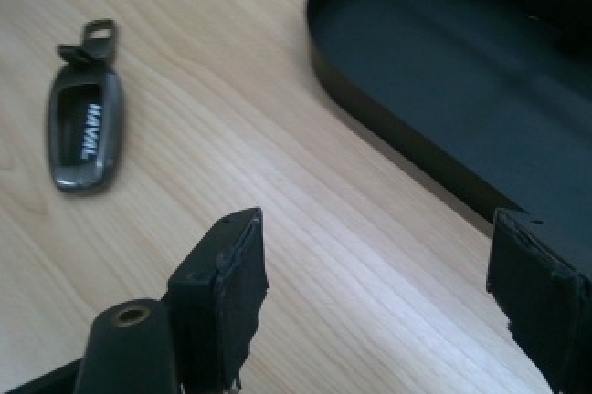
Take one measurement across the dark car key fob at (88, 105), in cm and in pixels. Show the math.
Physical span ≈ 3.9 cm
Opposite edges: (50, 105), (121, 105)
Span in the image = 121 − 50 = 71 px
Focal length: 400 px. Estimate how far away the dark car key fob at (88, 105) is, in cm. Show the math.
Distance = focal length × physical span / span in the image = 400 × 3.9 / 71 = 22.0 cm
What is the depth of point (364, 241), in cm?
21.3
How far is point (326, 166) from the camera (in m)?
0.231
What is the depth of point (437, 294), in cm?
20.1
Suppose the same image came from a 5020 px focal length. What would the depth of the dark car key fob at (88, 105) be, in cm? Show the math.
Distance = focal length × physical span / span in the image = 5020 × 3.9 / 71 = 275.7 cm
